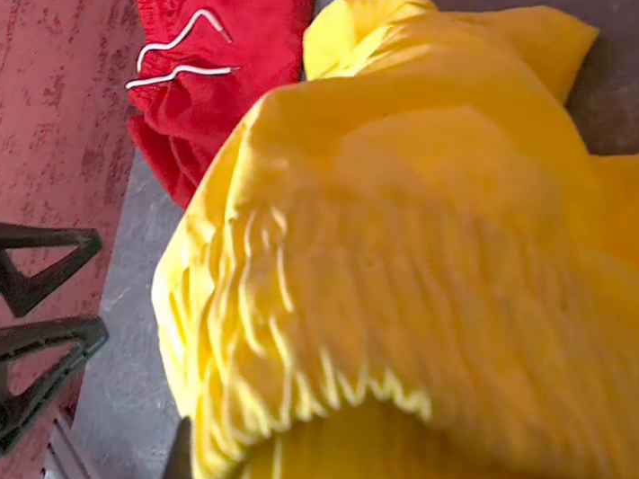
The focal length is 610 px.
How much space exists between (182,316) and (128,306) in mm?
645

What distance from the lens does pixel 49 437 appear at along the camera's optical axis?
0.82 metres

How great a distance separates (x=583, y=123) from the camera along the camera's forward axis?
1.071 feet

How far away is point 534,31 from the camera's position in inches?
12.59

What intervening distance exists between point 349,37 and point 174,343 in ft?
0.99

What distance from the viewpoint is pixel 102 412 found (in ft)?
2.33

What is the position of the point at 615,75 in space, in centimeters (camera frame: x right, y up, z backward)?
(14.2, 7.8, -31.7)

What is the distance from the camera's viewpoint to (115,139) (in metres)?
0.81

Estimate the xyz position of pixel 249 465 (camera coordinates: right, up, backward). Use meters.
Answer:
(-0.010, -0.026, -0.085)

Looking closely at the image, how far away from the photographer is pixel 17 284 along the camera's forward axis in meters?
0.38

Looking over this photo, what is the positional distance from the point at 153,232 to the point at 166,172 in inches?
4.51

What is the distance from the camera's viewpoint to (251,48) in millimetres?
538

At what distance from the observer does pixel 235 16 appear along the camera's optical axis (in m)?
0.55

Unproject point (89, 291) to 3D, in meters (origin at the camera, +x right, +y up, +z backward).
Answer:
(-0.313, -0.065, -0.807)

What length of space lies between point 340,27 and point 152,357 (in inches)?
15.74

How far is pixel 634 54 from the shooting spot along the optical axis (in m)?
0.31

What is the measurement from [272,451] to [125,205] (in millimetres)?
727
